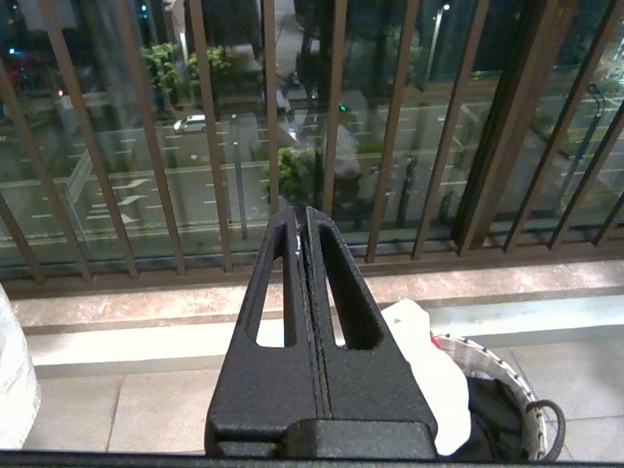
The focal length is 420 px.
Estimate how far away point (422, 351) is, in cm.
81.7
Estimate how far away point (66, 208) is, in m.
1.025
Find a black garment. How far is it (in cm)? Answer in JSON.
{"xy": [493, 444], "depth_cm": 79.4}
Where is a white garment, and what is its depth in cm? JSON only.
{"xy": [439, 376], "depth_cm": 78.5}
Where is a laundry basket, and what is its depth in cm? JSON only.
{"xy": [476, 359], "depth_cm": 94.0}
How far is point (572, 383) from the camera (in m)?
1.203
